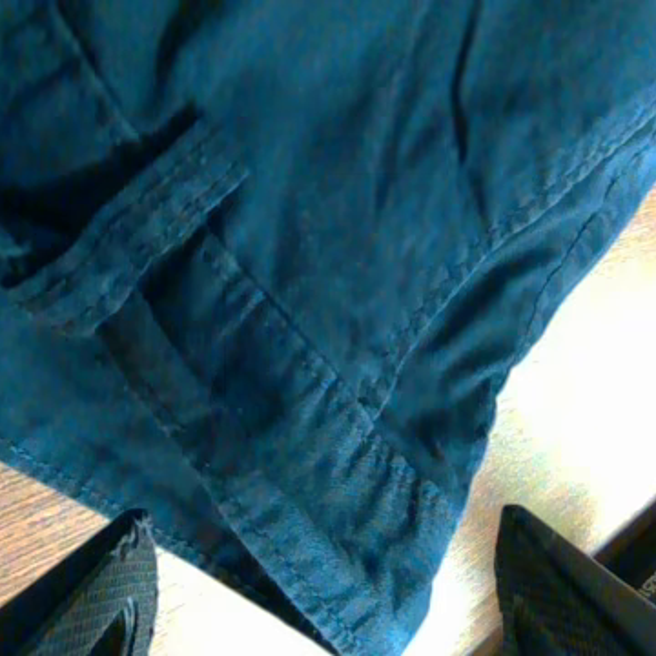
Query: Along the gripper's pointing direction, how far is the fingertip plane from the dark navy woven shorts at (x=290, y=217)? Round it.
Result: 3cm in the pointing direction.
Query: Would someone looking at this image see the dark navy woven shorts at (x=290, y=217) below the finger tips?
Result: No.
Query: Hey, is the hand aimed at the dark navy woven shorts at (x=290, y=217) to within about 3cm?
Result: No
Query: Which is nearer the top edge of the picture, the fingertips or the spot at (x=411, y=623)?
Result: The fingertips are closer to the top edge than the spot at (x=411, y=623).
